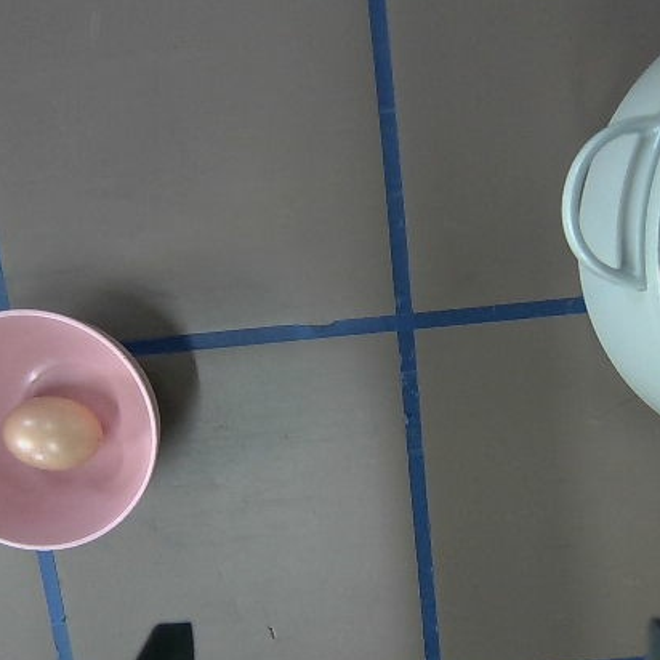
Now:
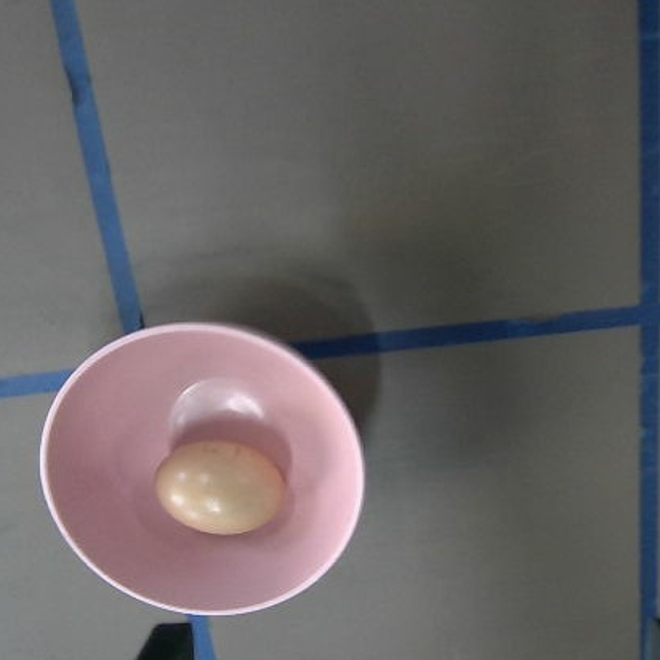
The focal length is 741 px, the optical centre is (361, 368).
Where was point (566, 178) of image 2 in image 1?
[330, 217]
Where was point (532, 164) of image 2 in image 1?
[304, 206]
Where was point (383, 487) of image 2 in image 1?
[201, 462]
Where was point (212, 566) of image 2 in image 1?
[49, 515]
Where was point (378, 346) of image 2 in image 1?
[193, 345]
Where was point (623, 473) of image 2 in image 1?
[395, 454]
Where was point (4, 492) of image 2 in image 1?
out of view
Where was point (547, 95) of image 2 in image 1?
[312, 156]
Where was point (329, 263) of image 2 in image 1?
[154, 278]
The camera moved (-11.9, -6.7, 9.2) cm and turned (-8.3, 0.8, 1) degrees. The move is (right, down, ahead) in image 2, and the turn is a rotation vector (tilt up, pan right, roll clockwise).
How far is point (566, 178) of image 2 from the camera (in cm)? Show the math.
Same point in image 1: (330, 217)
Lens distortion: small
Corrected for the turn = (330, 217) rotated by (8.3, -0.8, -1) degrees = (314, 102)
Shift in x = 314 - 566 = -252 px
Pixels from centre = 314 - 361 = -47 px
Depth = (focal length · move right - pixels from centre · move ahead) / shift = (741 · (-11.9) - (-47) · 9.2) / (-252) = (-8817.9 - (-432.4)) / (-252) = -8385.5 / (-252) = 33.3 cm
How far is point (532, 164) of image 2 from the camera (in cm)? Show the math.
Same point in image 1: (304, 206)
Lens distortion: small
Corrected for the turn = (304, 206) rotated by (8.3, -0.8, -1) degrees = (287, 90)
Shift in x = 287 - 532 = -245 px
Pixels from centre = 287 - 361 = -74 px
Depth = (focal length · move right - pixels from centre · move ahead) / shift = (741 · (-11.9) - (-74) · 9.2) / (-245) = (-8817.9 - (-680.8)) / (-245) = -8137.1 / (-245) = 33.2 cm
